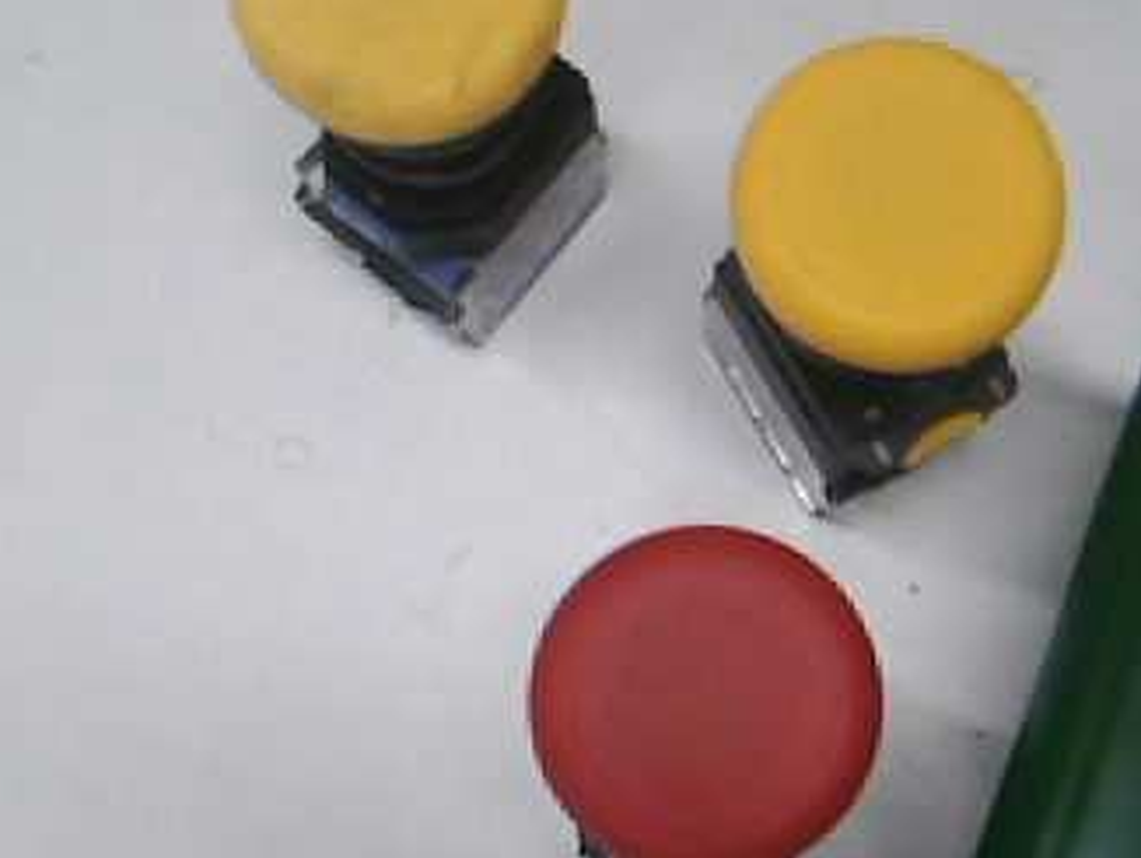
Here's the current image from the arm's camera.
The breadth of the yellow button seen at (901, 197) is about 37 mm.
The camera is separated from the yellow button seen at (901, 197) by 193 mm.
